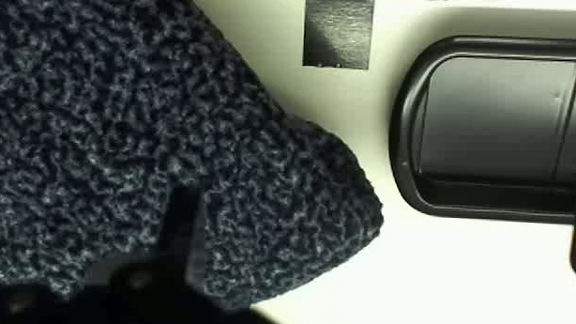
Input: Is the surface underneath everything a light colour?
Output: Yes, it's whitish.
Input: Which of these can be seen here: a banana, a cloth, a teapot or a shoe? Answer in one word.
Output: Cloth
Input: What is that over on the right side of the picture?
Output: It's a black object with a rounded rim and a recessed middle, like a tray or container.
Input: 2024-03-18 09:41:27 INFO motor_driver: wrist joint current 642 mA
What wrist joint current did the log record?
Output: 642 mA
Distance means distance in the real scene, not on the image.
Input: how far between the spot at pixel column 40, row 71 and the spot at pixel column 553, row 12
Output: about 13.8 inches
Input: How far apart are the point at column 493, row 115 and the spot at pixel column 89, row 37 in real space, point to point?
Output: about 11.9 inches
